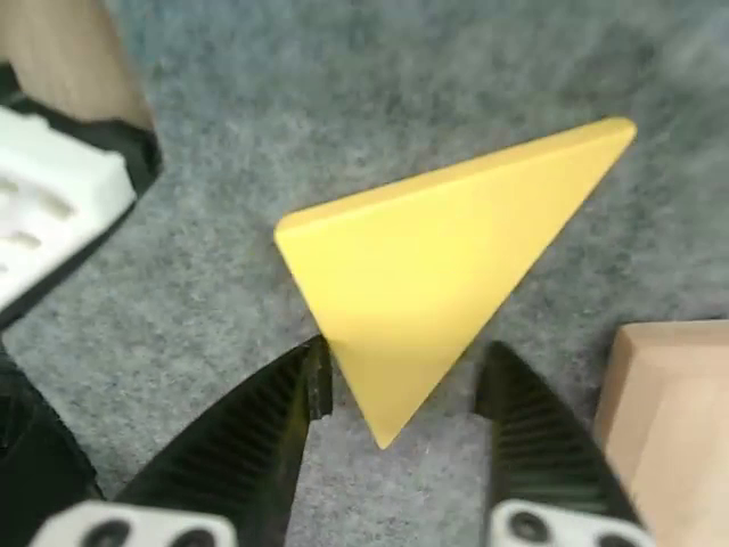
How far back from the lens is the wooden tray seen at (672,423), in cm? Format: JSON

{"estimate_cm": 15.1}

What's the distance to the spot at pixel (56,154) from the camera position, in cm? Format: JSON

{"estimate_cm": 10.2}

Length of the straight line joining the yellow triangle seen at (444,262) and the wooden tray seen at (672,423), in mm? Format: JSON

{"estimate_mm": 90}

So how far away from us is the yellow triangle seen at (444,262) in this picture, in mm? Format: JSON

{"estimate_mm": 120}

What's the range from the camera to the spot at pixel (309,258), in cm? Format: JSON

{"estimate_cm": 11.9}

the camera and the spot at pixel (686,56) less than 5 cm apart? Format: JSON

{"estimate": false}

